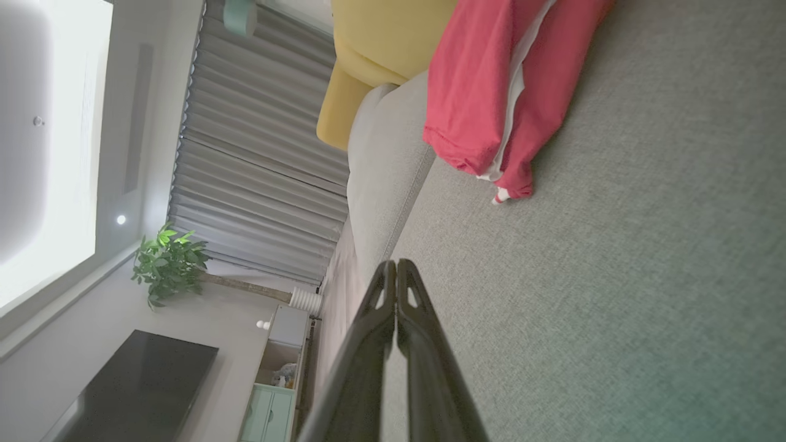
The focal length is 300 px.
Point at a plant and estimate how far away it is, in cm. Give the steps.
Pixel: (169, 264)
Edges: (162, 300), (177, 231)
Size in pixels = sqrt((177 - 162)^2 + (300 - 231)^2) = 71 px
Real size ≈ 73.5 cm
Depth = focal length * real size / size in pixels = 300 * 73.5 / 71 = 310.6 cm
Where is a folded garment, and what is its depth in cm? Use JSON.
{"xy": [491, 92], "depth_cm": 18.6}
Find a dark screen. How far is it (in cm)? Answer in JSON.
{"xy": [134, 387], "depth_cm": 212.9}
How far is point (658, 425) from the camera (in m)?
0.10
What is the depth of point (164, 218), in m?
3.60
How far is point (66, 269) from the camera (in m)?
2.60
